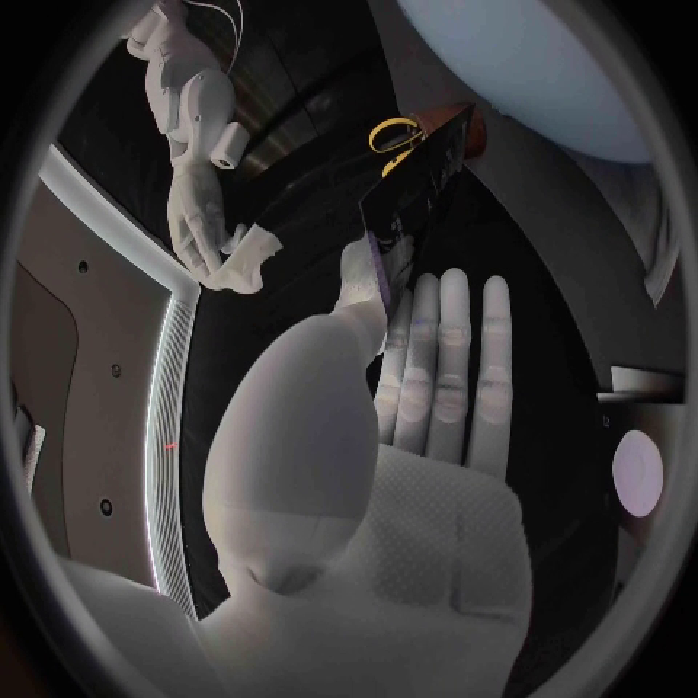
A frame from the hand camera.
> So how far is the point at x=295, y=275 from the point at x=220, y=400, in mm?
651 millimeters.
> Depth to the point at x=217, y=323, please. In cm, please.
105.2 centimeters.
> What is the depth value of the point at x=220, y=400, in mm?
890 millimeters.
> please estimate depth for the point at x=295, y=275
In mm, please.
867 millimeters.
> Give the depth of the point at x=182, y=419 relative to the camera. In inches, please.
39.6 inches.
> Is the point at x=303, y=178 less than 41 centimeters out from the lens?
No.
